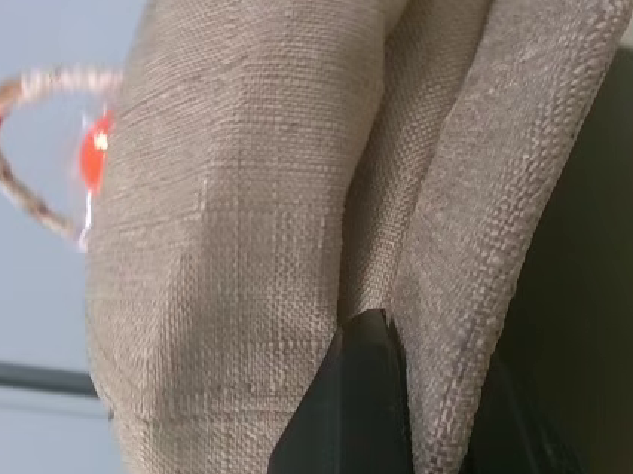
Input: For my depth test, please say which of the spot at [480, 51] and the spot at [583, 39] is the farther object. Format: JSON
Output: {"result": "spot at [480, 51]"}
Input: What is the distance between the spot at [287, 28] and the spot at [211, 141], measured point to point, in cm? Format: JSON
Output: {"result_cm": 2.4}
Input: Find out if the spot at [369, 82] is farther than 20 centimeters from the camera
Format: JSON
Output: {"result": false}
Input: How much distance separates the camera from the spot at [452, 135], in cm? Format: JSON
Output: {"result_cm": 10.4}
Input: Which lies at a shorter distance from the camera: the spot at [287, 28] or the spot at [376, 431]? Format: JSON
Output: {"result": "spot at [376, 431]"}
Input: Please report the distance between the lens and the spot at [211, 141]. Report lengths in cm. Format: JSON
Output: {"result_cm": 10.3}
